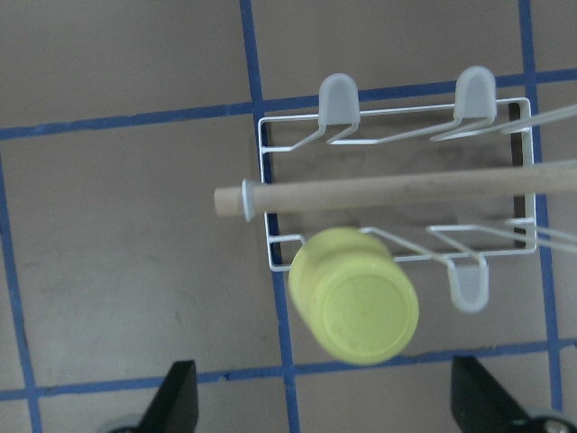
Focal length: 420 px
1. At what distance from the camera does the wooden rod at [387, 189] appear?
About 19.2 cm.
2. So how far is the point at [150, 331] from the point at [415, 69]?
About 32.9 cm.
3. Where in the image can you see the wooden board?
No wooden board in this image.
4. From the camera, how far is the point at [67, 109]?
About 36.6 cm.
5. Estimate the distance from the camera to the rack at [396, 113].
About 36.2 cm.
